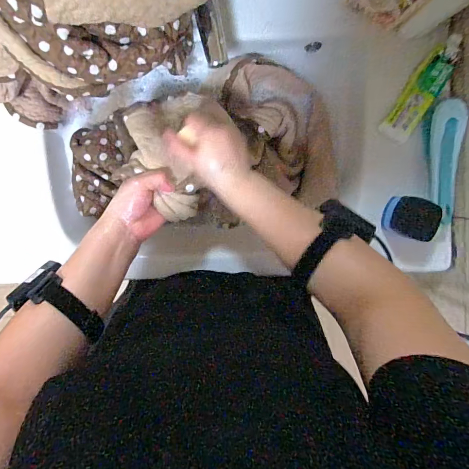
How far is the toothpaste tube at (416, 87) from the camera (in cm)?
53.1
